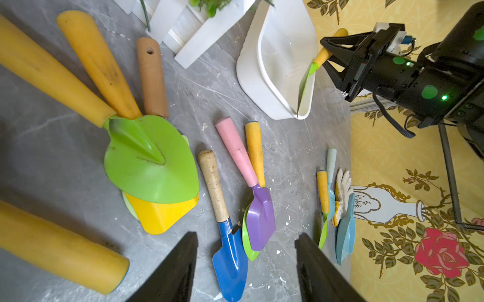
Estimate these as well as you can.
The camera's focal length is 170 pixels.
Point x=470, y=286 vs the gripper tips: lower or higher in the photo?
lower
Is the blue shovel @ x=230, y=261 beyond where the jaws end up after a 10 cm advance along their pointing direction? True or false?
false
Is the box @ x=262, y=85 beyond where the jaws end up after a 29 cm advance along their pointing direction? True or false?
false
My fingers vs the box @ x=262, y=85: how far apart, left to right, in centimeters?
right: 3.0 cm
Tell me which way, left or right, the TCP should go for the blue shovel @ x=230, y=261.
left
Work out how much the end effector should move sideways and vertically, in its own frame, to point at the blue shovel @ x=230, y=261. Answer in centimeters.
left: 1.7 cm; down: 14.9 cm
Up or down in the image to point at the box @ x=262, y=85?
up
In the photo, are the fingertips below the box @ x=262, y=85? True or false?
true
